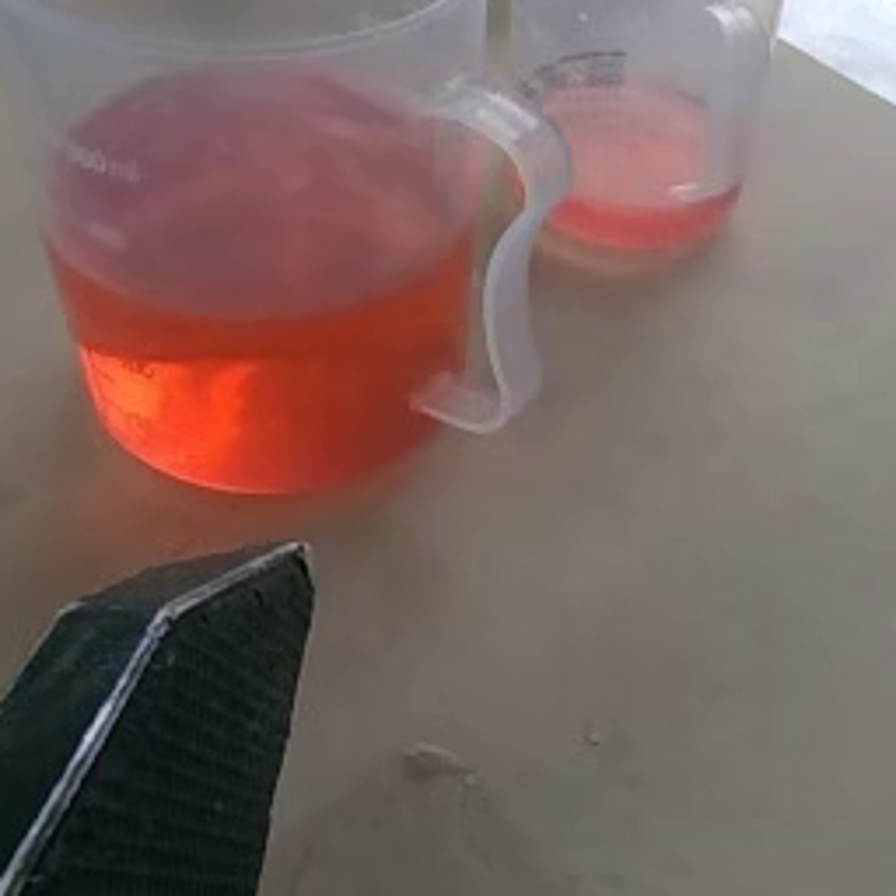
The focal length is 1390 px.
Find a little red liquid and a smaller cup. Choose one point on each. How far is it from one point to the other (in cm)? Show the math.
Little red liquid: pixel (635, 204), depth ~ 34.0 cm
Smaller cup: pixel (642, 15), depth ~ 31.3 cm
Gap in the image plane ~ 3.7 cm
Depth gap = 34.0 - 31.3 = 2.7 cm
Total distance = sqrt(gap in the image plane**2 + depth gap**2) = sqrt(3.7**2 + 2.7**2) = 4.6 cm
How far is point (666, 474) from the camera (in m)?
0.29
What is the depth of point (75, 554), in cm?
26.2
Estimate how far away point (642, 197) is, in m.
0.34
